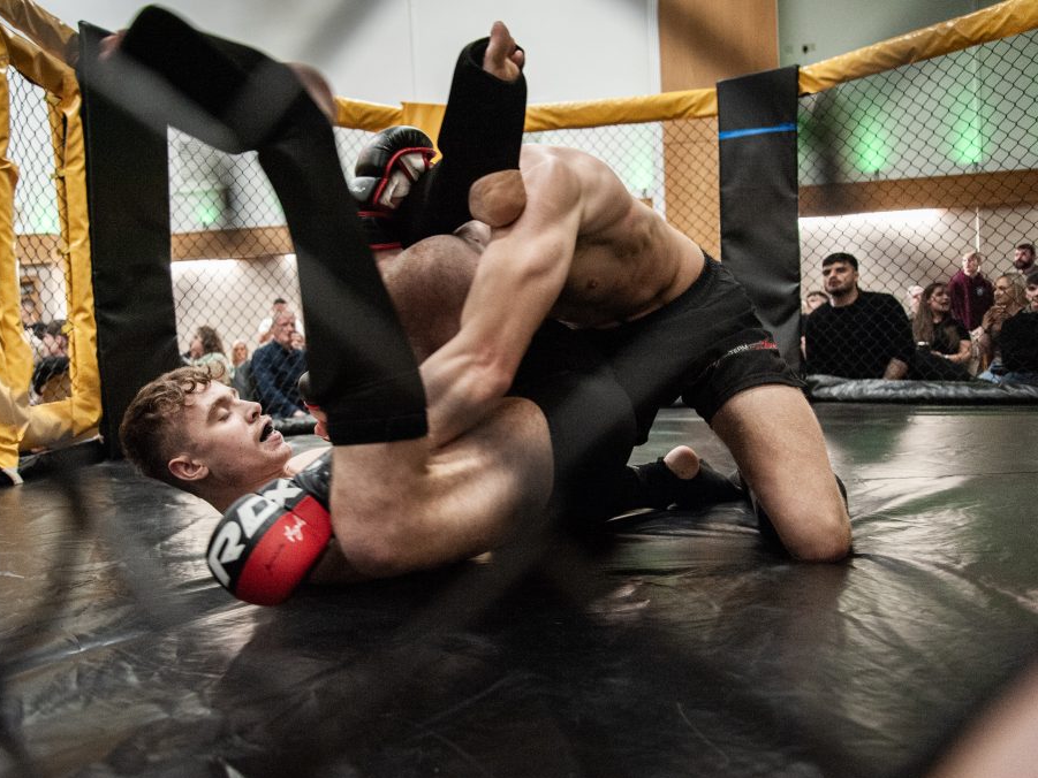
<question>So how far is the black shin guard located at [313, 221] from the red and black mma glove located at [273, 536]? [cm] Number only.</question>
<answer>43</answer>
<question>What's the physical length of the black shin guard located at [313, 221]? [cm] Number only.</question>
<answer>55</answer>
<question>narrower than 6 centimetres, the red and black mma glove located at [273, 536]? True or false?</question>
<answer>false</answer>
